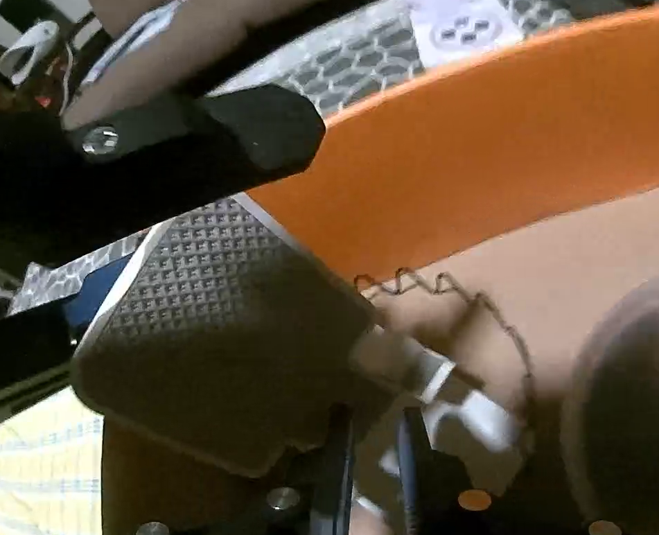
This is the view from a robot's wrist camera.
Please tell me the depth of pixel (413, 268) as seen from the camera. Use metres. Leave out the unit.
0.199

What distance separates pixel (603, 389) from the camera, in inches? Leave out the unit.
3.4

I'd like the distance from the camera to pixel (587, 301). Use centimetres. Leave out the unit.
15.2

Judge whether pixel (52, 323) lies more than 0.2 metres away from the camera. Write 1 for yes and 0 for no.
0

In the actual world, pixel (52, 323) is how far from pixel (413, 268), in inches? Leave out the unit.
6.1

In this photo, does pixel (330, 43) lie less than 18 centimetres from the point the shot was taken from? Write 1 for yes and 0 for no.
0

